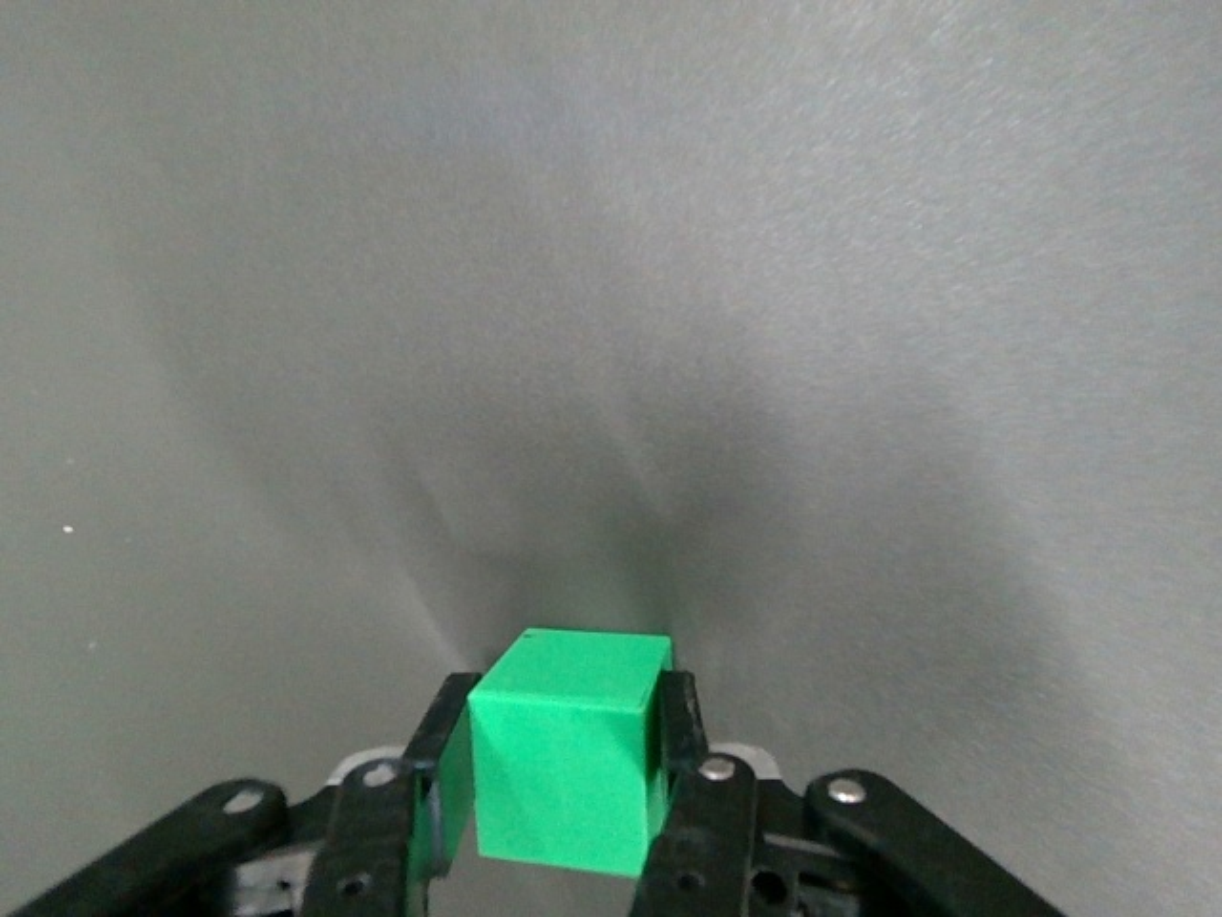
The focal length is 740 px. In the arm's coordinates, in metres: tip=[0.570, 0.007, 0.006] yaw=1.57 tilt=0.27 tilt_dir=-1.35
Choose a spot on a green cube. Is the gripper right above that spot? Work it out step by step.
Green cube: at (569, 751)
Where the gripper would land: (570, 746)
Error right in the picture ≈ 0.009 m
Error up in the picture ≈ 0.014 m
Picture right, in the arm's axes = (cos(yaw), sin(yaw)) = (cos(1.57), sin(1.57)) = (0.001, 1.000)
Picture up, in the arm's axes = (-sin(yaw), cos(yaw)) = (-1.000, 0.001)
Move = error right × picture right + error up × picture up = 0.009 × (0.001, 1.000) + 0.014 × (-1.000, 0.001) = (-0.014, 0.009) m
Goal = tip + move = (0.570, 0.007) + (-0.014, 0.009) = (0.556, 0.016) m
Length of the move = √((-0.014)² + 0.009²) = 0.017 m
Lined up (within 0.02 m)? 0.017 < 0.02, so yes
